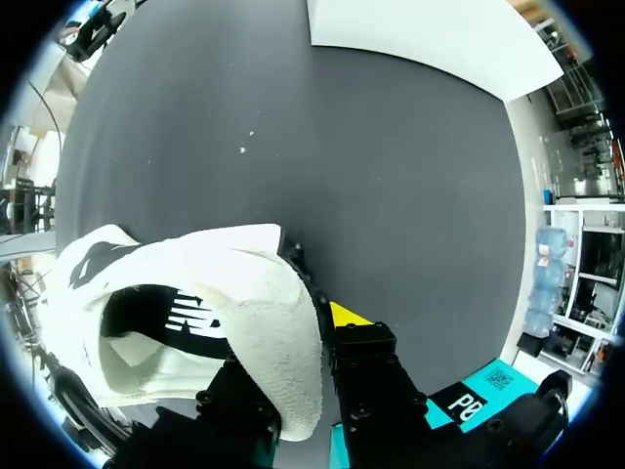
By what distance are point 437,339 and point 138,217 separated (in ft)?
1.03

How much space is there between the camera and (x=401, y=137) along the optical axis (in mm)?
154

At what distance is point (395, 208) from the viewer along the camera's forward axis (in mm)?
155

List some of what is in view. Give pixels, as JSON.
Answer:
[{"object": "white shoe", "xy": [234, 293]}]

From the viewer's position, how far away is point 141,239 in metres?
0.14

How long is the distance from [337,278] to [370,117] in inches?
5.28

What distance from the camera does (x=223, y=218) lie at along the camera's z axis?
5.63 inches

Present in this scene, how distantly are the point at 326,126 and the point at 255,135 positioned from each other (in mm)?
56

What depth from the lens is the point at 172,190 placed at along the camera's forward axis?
5.40 inches

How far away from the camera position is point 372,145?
151mm

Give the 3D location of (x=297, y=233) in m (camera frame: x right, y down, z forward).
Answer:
(-0.012, 0.002, 0.148)

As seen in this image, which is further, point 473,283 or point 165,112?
point 473,283

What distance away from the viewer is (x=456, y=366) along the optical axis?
173 mm

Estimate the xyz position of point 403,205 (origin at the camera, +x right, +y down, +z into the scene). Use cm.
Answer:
(7.3, -2.0, 15.6)

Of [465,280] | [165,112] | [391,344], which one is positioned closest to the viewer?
[391,344]

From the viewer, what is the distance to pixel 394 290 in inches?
6.21

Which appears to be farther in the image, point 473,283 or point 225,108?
point 473,283

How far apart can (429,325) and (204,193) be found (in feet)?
0.76
